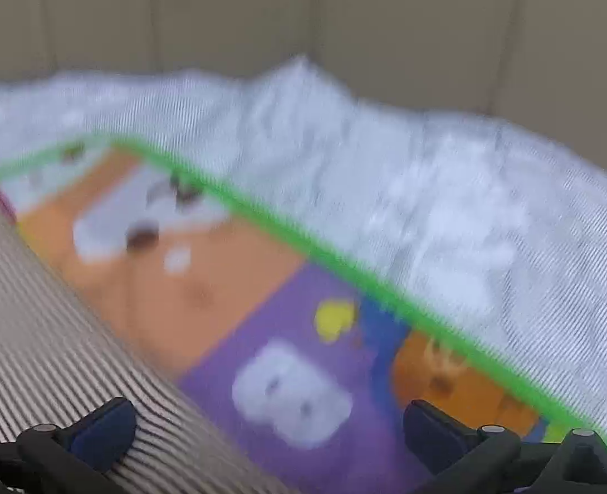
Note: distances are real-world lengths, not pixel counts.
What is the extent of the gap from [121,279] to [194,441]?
0.118 metres

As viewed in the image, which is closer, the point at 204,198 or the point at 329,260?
the point at 329,260

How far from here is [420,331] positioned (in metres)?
0.187

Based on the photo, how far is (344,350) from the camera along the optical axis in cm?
17.8

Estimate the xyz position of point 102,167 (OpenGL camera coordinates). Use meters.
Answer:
(-0.149, 0.064, -0.284)

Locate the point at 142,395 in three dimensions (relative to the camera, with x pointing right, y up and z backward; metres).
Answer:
(-0.055, -0.049, -0.127)

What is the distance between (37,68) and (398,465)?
25.04 inches

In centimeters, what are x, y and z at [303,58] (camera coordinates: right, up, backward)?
(0.4, 18.6, -38.2)

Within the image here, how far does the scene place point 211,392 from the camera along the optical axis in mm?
160

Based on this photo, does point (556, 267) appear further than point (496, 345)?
Yes

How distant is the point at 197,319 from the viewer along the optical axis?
186 millimetres

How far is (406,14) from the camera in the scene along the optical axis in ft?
1.097

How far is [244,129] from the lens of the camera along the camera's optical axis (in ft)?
1.073

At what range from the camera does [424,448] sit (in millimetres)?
109

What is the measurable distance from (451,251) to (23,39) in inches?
24.04

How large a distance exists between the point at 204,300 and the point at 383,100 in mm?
290

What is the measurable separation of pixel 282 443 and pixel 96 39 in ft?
1.662

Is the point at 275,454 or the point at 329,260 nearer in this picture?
the point at 275,454

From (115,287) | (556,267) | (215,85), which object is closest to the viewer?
(115,287)

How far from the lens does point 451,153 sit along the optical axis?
32.8 centimetres

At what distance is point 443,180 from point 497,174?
0.187ft

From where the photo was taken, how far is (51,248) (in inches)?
8.97

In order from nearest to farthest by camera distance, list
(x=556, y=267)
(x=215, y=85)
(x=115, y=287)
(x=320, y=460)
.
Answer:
(x=320, y=460), (x=115, y=287), (x=556, y=267), (x=215, y=85)
